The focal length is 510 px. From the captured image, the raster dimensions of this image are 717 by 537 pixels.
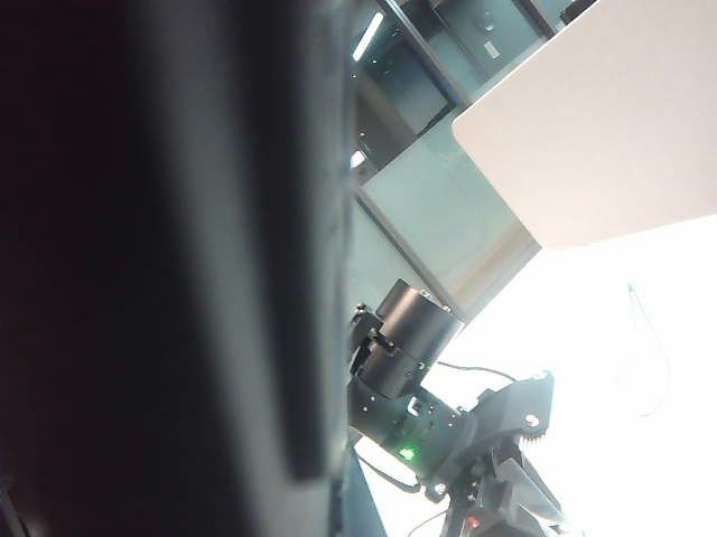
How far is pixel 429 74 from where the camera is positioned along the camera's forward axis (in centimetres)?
308.0

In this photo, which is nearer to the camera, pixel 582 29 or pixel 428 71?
pixel 582 29

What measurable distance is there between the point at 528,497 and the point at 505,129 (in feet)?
2.123

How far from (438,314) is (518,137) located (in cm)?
59.3

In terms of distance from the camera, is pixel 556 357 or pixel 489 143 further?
pixel 489 143

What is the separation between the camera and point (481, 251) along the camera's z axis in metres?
3.103

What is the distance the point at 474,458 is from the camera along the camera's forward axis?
35.7 centimetres

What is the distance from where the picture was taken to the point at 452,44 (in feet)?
10.902

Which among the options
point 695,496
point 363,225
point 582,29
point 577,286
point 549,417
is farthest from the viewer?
point 363,225

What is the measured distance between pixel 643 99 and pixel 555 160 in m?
0.196

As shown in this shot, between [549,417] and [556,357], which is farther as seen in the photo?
[556,357]

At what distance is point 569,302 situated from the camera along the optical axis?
32.74 inches

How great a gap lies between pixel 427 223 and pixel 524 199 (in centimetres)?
210.2

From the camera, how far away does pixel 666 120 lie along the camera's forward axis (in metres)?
0.655

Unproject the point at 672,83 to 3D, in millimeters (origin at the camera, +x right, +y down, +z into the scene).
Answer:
(369, -220, 612)

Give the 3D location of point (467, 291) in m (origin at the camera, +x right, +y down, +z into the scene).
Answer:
(0.620, 0.148, 3.069)

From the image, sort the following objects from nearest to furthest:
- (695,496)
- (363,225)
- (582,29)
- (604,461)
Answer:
(695,496)
(604,461)
(582,29)
(363,225)

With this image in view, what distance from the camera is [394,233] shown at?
302.7 cm

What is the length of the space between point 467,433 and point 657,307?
421 millimetres

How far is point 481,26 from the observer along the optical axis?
10.992 feet

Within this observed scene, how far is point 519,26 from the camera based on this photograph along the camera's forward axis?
3.383 m

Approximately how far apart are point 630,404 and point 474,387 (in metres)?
0.298

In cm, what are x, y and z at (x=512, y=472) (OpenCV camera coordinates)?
(10.5, 14.6, 36.3)
